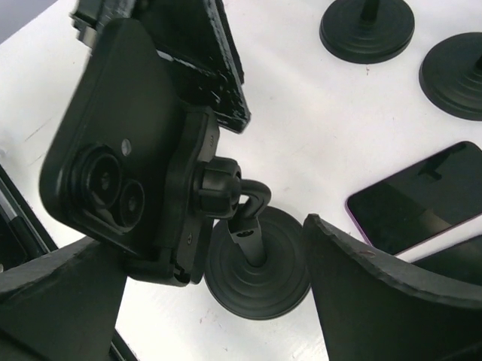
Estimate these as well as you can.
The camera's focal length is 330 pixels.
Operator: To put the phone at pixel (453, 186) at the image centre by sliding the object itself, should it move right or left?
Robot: left
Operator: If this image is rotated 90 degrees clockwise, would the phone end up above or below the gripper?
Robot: below
